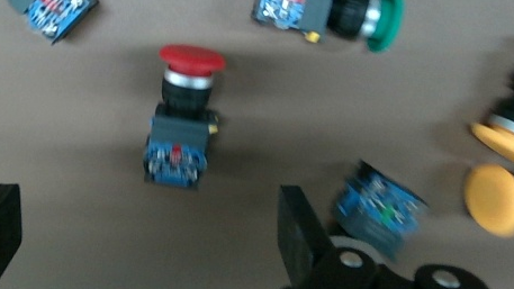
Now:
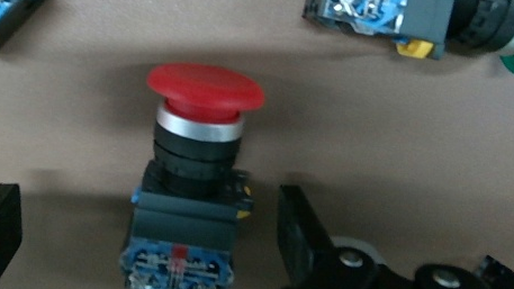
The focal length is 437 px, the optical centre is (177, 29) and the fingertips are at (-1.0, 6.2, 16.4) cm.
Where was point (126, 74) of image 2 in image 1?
[144, 51]
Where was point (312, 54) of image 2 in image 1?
[256, 39]
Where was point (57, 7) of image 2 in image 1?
[102, 10]
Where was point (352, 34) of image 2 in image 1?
[277, 28]
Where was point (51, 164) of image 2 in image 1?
[98, 107]
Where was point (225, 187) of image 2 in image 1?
[203, 114]
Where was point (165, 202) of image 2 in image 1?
[169, 121]
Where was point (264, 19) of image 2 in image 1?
[228, 18]
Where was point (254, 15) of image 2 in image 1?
[222, 15]
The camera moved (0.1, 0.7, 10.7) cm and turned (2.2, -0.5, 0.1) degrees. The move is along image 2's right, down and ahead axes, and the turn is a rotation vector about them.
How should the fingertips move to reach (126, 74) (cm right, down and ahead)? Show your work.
Match in image 1: (144, 51)
Lens distortion: small
Without the rotation = (144, 51) rotated by (-2.2, 0.5, -0.1) degrees = (148, 68)
Disparity in x = 148 - 126 = 22 px
Pixels from centre = 148 - 177 = -29 px
Depth = (focal length · move right - pixels from centre · move ahead) / disparity = (437 · 0.1 - (-29) · 10.7) / 22 = (43.7 - (-310.3)) / 22 = 354 / 22 = 16.1 cm
Right of the camera = (x - centre x) · depth / focal length = (126 - 177) · 16.1 / 437 = -1.9 cm
Down from the camera = (y - centre y) · depth / focal length = (74 - 29) · 16.1 / 437 = 1.7 cm
Offset = (right, down, depth) - fingertips = (-1.9, 1.7, 16.1) - (-1.0, 6.2, 16.4) = (-0.9, -4.5, -0.3) cm
Between the fingers? no
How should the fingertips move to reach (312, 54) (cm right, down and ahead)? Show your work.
Match in image 1: (256, 39)
Lens distortion: small
Without the rotation = (256, 39) rotated by (-2.2, 0.5, -0.1) degrees = (260, 56)
Disparity in x = 260 - 312 = -52 px
Pixels from centre = 260 - 177 = 83 px
Depth = (focal length · move right - pixels from centre · move ahead) / disparity = (437 · 0.1 - 83 · 10.7) / (-52) = (43.7 - 888.1) / (-52) = -844.4 / (-52) = 16.2 cm
Right of the camera = (x - centre x) · depth / focal length = (312 - 177) · 16.2 / 437 = 5.0 cm
Down from the camera = (y - centre y) · depth / focal length = (54 - 29) · 16.2 / 437 = 0.9 cm
Offset = (right, down, depth) - fingertips = (5.0, 0.9, 16.2) - (-1.0, 6.2, 16.4) = (6.0, -5.3, -0.2) cm
Between the fingers? no
